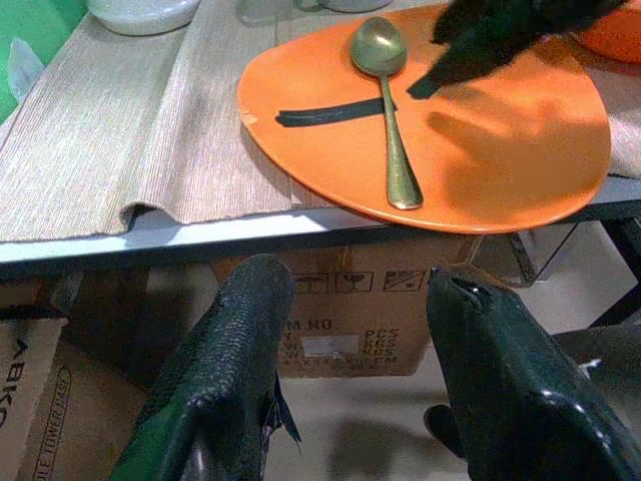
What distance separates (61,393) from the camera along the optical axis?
37.3 centimetres

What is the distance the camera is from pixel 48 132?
275mm

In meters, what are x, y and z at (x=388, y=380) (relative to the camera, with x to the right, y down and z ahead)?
(0.132, 0.286, 0.848)

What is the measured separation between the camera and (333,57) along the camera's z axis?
0.290 metres

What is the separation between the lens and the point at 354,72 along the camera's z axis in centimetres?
28.5

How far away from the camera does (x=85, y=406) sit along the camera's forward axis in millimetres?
406

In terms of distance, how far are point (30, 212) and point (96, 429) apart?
288 millimetres

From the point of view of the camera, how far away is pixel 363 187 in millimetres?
222

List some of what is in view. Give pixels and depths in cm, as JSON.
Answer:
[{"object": "spoon", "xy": [392, 129], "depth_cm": 25.0}, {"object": "plate", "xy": [500, 140], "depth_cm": 24.6}]

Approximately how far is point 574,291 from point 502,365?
0.998 metres

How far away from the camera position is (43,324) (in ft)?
1.248

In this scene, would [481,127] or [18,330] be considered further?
[18,330]

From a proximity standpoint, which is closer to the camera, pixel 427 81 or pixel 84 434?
pixel 427 81

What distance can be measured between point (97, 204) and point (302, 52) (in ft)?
0.568

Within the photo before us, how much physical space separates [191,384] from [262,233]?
0.166m

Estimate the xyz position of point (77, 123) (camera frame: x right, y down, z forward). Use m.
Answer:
(-0.171, -0.083, 0.278)

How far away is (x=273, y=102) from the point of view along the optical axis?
0.265 m

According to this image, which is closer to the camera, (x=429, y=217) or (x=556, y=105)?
(x=429, y=217)
